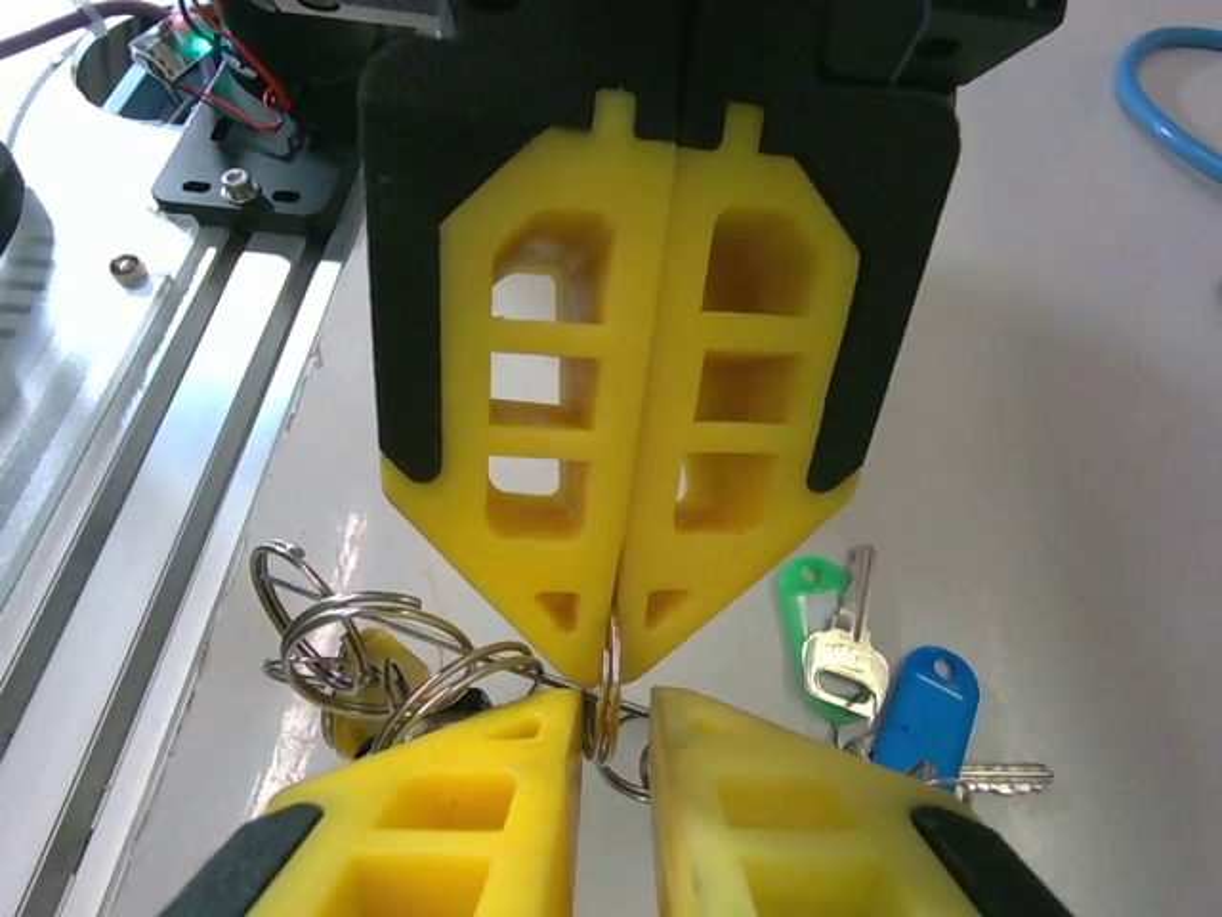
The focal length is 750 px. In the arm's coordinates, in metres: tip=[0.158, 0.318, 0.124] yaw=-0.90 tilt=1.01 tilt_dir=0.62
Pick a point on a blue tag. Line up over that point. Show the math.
Blue tag: at (936, 696)
Spot straight below the gripper: (618, 726)
Offset right in the image: about 0.095 m
Offset up in the image: about 0.029 m
Image right, in the arm's axes = (cos(yaw), sin(yaw)) = (cos(-0.90), sin(-0.90)) = (0.622, -0.783)
Image up, in the arm's axes = (-sin(yaw), cos(yaw)) = (0.783, 0.622)
Move = offset right * image right + offset up * image up = 0.095 * (0.622, -0.783) + 0.029 * (0.783, 0.622) = (0.082, -0.056) m
New position = tip + move = (0.158, 0.318) + (0.082, -0.056) = (0.240, 0.262) m
Length of the move = sqrt(0.082^2 + (-0.056)^2) = 0.099 m
Already lined up (within 0.02 m)? 0.099 >= 0.02, so no
